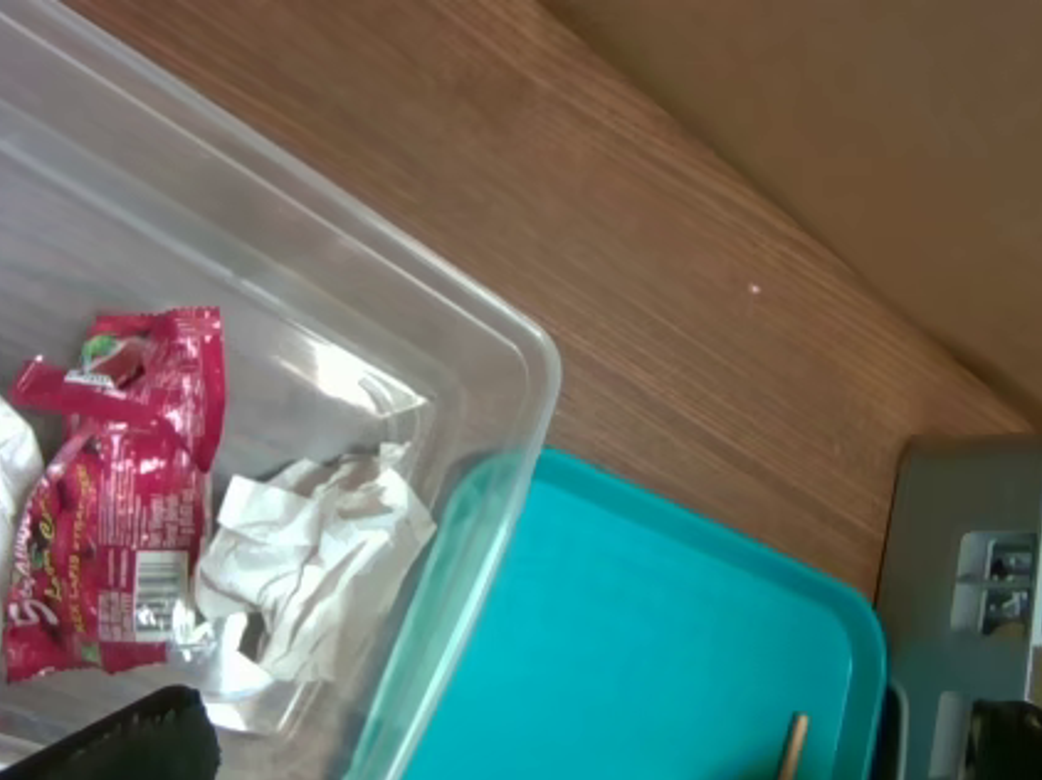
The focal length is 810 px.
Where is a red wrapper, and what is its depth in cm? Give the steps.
Position in the image: (114, 526)
Edge pixels: (111, 669), (119, 316)
Size in the image = √((119 − 111)² + (669 − 316)²) = 353 px
Real size ≈ 12.4 cm
Depth = focal length × real size ÷ size in the image = 810 × 12.4 ÷ 353 = 28.5 cm
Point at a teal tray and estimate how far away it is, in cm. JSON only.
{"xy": [662, 638], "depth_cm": 42.7}
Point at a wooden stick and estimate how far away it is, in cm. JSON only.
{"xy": [801, 719], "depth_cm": 46.7}
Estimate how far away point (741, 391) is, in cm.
48.0
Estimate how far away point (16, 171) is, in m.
0.297
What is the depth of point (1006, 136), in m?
0.405
